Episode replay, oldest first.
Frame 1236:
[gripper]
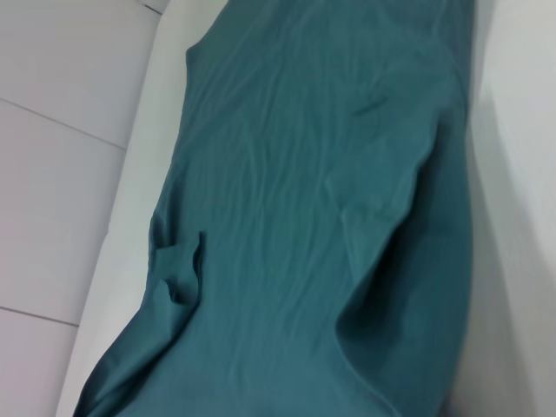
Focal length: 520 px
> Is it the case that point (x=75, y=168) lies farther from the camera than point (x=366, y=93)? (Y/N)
Y
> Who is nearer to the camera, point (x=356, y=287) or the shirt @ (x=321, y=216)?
point (x=356, y=287)
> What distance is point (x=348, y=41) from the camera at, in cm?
42.4
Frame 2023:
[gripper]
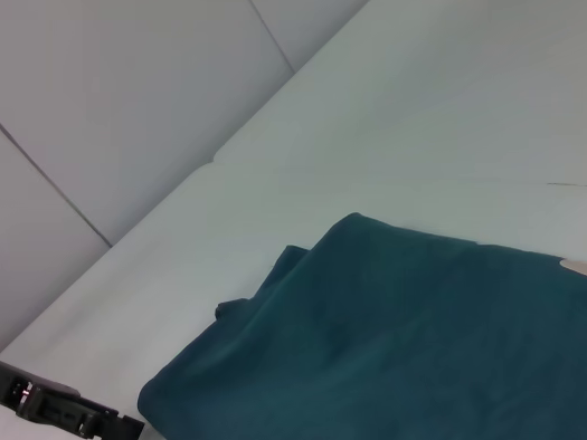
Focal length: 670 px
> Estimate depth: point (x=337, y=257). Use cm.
57.7
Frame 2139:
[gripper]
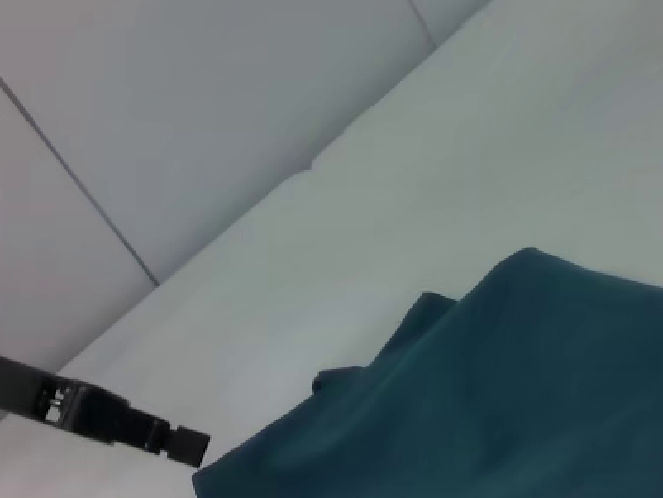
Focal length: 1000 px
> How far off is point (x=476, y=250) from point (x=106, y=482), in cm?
29.7
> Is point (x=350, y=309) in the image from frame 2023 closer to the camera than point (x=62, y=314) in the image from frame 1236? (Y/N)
Y
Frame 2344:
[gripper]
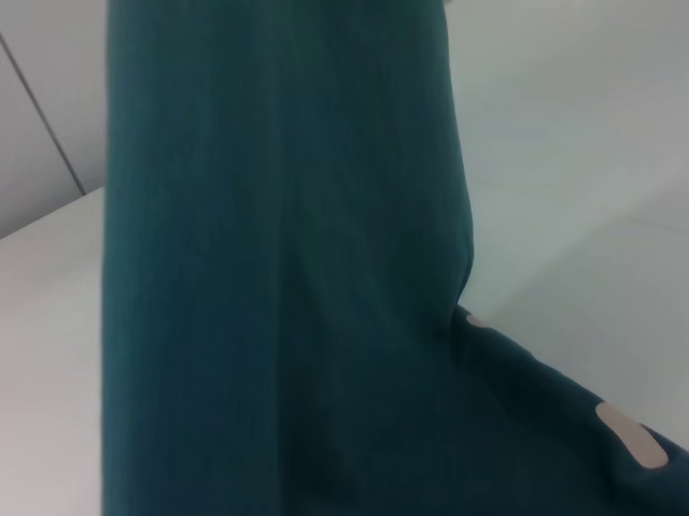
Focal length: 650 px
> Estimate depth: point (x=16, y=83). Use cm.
59.5
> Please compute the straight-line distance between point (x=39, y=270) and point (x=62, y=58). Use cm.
21.0
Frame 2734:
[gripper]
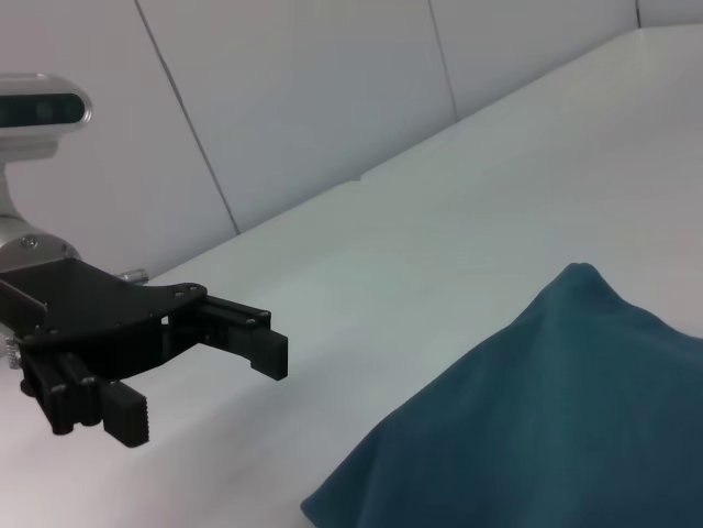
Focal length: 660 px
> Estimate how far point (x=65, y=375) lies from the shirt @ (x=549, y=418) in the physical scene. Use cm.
26.5
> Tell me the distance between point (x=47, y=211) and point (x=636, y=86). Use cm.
76.2
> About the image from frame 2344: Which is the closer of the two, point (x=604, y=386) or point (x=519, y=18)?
point (x=604, y=386)
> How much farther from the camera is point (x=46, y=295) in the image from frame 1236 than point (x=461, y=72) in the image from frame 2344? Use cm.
30.9
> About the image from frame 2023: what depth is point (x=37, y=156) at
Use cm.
88.7
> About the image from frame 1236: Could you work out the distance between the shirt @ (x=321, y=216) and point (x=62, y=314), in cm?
75.6
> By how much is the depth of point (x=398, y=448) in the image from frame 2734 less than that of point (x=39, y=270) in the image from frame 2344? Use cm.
12.5
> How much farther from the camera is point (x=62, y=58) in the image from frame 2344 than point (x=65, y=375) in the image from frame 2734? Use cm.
31.4
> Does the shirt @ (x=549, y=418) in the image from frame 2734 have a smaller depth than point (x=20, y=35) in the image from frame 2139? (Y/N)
Y
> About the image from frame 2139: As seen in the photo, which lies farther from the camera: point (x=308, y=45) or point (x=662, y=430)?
point (x=308, y=45)
